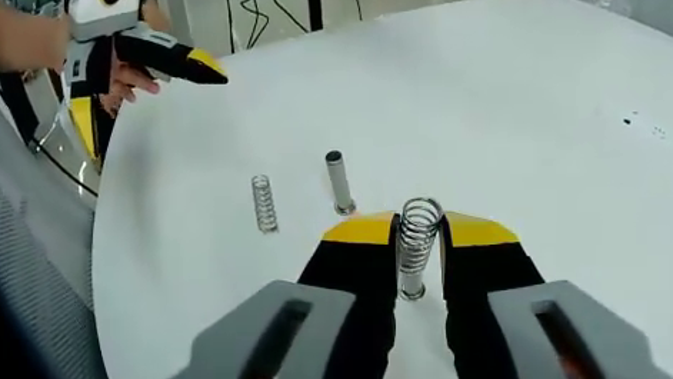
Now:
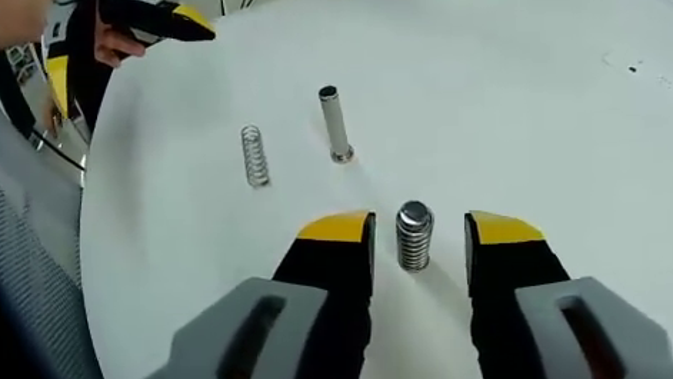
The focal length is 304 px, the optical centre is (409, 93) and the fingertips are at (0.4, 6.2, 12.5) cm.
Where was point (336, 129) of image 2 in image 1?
[340, 188]
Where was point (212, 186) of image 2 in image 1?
[223, 226]
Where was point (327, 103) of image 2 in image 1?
[333, 167]
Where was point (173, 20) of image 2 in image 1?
[187, 63]
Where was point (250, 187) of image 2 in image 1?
[259, 231]
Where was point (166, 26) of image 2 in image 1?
[180, 68]
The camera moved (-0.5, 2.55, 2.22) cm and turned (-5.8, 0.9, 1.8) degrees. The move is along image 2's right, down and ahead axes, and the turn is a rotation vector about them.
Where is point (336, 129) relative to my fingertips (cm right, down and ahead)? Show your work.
Match in image 1: (340, 188)
Lens distortion: too large to triangulate
Depth ≈ 20.4 cm
Right of the camera = (x - centre x) · depth / focal length = (336 - 409) · 20.4 / 304 = -4.9 cm
Down from the camera = (y - centre y) · depth / focal length = (129 - 93) · 20.4 / 304 = 2.4 cm
From the fingertips = (right, down, depth) - fingertips = (-4.9, 2.4, 20.4) - (0.4, 6.2, 12.5) = (-5.3, -3.8, 7.9) cm
If I closed now, would that point be between the fingertips? no
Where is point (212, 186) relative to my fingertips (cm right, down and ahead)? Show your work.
Match in image 1: (223, 226)
Lens distortion: too large to triangulate
Depth ≈ 18.4 cm
Right of the camera ≈ -14.7 cm
Down from the camera ≈ 7.0 cm
From the fingertips = (right, down, depth) - fingertips = (-14.7, 7.0, 18.4) - (0.4, 6.2, 12.5) = (-15.1, 0.8, 5.9) cm
If I closed now, would that point be between the fingertips? no
